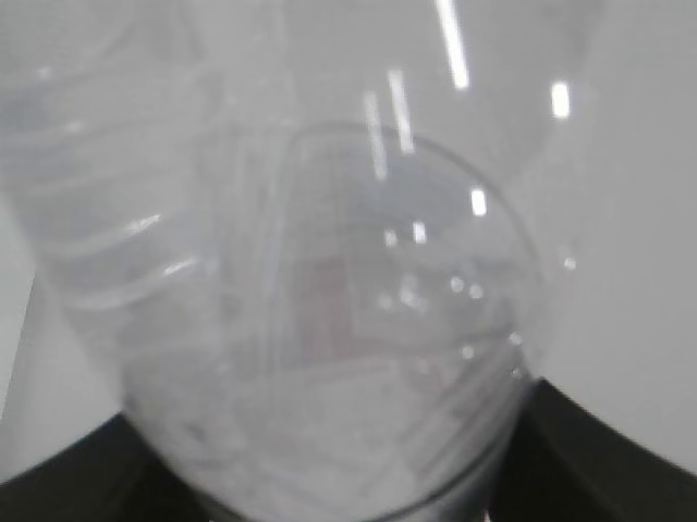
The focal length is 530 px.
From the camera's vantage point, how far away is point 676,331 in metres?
0.300

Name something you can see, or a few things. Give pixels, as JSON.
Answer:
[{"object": "bottle", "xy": [327, 272]}]

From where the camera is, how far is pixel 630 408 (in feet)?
0.965

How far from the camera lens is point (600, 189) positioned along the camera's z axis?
1.068 feet

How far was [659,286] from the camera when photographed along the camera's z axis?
12.11 inches

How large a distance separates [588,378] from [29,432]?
388 mm

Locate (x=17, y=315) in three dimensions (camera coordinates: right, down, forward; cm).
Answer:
(-25.5, 5.7, 41.2)

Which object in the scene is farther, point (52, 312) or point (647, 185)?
point (52, 312)

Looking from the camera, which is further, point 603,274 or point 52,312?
point 52,312

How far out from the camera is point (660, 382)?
294 millimetres

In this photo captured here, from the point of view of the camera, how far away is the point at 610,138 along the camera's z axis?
330 millimetres

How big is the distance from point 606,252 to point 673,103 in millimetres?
104

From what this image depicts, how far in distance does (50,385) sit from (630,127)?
17.61 inches

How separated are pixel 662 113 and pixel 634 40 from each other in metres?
0.051

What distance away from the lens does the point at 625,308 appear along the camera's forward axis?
12.12 inches

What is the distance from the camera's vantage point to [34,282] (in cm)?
44.0

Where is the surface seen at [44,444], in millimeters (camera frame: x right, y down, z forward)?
(-224, 148, 394)
